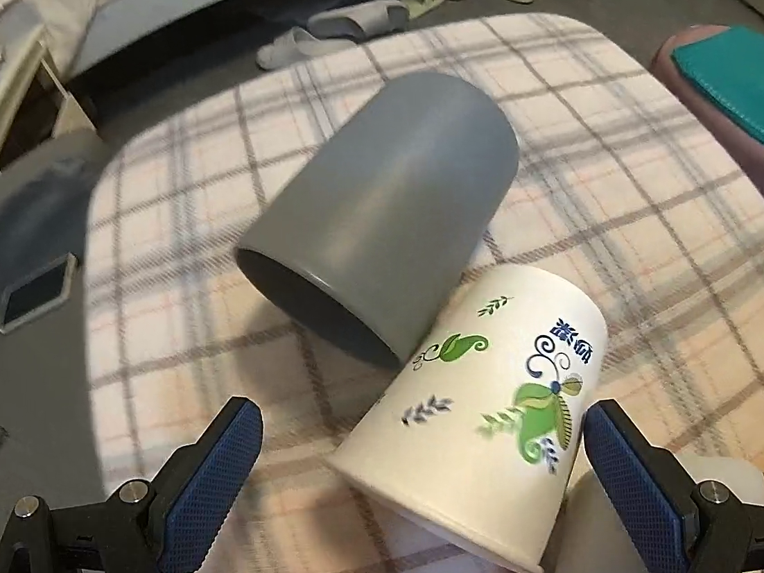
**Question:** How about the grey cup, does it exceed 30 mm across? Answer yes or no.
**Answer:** Yes

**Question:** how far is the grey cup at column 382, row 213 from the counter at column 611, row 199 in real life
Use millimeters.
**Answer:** ~136 mm

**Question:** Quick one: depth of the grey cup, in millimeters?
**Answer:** ~120 mm

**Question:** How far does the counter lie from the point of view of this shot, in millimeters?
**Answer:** ~200 mm

